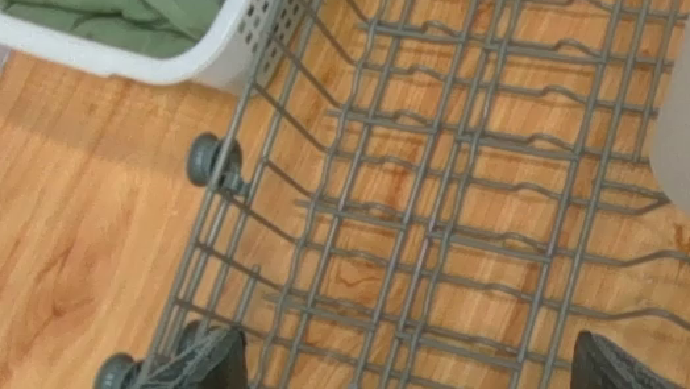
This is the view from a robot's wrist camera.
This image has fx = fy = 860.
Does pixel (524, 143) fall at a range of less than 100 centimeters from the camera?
yes
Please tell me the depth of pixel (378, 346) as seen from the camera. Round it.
~47 centimeters
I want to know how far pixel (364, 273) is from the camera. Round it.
~49 centimeters
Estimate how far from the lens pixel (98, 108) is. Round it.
~61 centimeters
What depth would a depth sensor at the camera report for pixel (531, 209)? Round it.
~47 centimeters
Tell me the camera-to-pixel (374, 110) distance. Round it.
~52 centimeters
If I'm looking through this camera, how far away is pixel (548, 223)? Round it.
~46 centimeters
